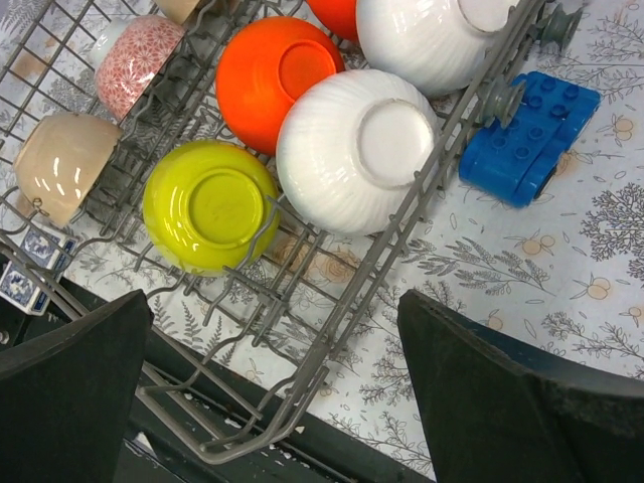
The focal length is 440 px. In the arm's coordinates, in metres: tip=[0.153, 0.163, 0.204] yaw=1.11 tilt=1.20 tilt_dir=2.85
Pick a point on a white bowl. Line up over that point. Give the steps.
White bowl: pixel (360, 126)
Spot straight below the gripper: (380, 340)
Gap right in the picture ≈ 0.017 m, after correcting for the viewing angle (in raw pixels, the point is left of the landing spot)
Gap up in the picture ≈ 0.117 m
Picture right, in the arm's axes = (cos(yaw), sin(yaw)) = (cos(1.11), sin(1.11)) = (0.445, 0.896)
Picture up, in the arm's axes = (-sin(yaw), cos(yaw)) = (-0.896, 0.445)
Move = gap right × picture right + gap up × picture up = 0.017 × (0.445, 0.896) + 0.117 × (-0.896, 0.445) = (-0.097, 0.067) m
Goal = tip + move = (0.153, 0.163) + (-0.097, 0.067) = (0.056, 0.230) m
Length of the move = √((-0.097)² + 0.067²) = 0.118 m
Lined up already (within 0.02 m)? 0.118 ≥ 0.02, so no
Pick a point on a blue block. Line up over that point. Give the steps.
Blue block: pixel (509, 161)
Spot straight below the gripper: (380, 340)
Gap right in the picture ≈ 0.100 m
Gap up in the picture ≈ 0.112 m
Picture right, in the arm's axes = (cos(yaw), sin(yaw)) = (cos(1.11), sin(1.11)) = (0.445, 0.896)
Picture up, in the arm's axes = (-sin(yaw), cos(yaw)) = (-0.896, 0.445)
Move = gap right × picture right + gap up × picture up = 0.100 × (0.445, 0.896) + 0.112 × (-0.896, 0.445) = (-0.056, 0.139) m
Goal = tip + move = (0.153, 0.163) + (-0.056, 0.139) = (0.097, 0.302) m
Length of the move = √((-0.056)² + 0.139²) = 0.150 m
Lined up already (within 0.02 m)? 0.150 ≥ 0.02, so no
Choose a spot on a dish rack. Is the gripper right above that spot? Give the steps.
Dish rack: pixel (174, 116)
Spot straight below the gripper: (380, 340)
Gap right in the picture ≈ -0.196 m
Gap up in the picture ≈ 0.237 m
Picture right, in the arm's axes = (cos(yaw), sin(yaw)) = (cos(1.11), sin(1.11)) = (0.445, 0.896)
Picture up, in the arm's axes = (-sin(yaw), cos(yaw)) = (-0.896, 0.445)
Move = gap right × picture right + gap up × picture up = -0.196 × (0.445, 0.896) + 0.237 × (-0.896, 0.445) = (-0.300, -0.070) m
Goal = tip + move = (0.153, 0.163) + (-0.300, -0.070) = (-0.147, 0.093) m
Length of the move = √((-0.300)² + (-0.070)²) = 0.308 m
Lined up (within 0.02 m)? 0.308 ≥ 0.02, so no
